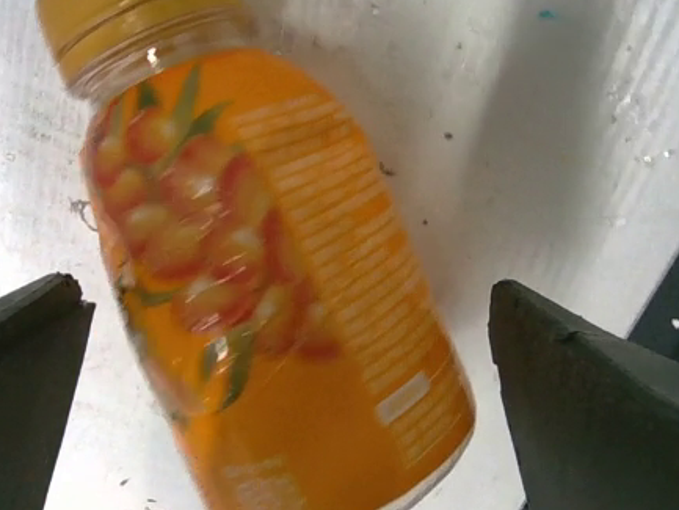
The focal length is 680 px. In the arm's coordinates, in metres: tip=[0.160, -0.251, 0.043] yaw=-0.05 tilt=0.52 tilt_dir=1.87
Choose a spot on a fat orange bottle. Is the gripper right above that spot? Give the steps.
Fat orange bottle: at (298, 361)
Spot straight below the gripper: (283, 291)
Gap right in the picture ≈ 0.011 m
Gap up in the picture ≈ 0.005 m, ignoring height (the point only appears below the landing spot because of the viewpoint)
Picture right, in the arm's axes = (cos(yaw), sin(yaw)) = (cos(-0.05), sin(-0.05)) = (0.999, -0.050)
Picture up, in the arm's axes = (-sin(yaw), cos(yaw)) = (0.050, 0.999)
Move = gap right × picture right + gap up × picture up = 0.011 × (0.999, -0.050) + 0.005 × (0.050, 0.999) = (0.011, 0.004) m
New position = tip + move = (0.160, -0.251) + (0.011, 0.004) = (0.171, -0.247) m
Length of the move = √(0.011² + 0.004²) = 0.012 m
Lined up (within 0.02 m)? 0.012 < 0.02, so yes
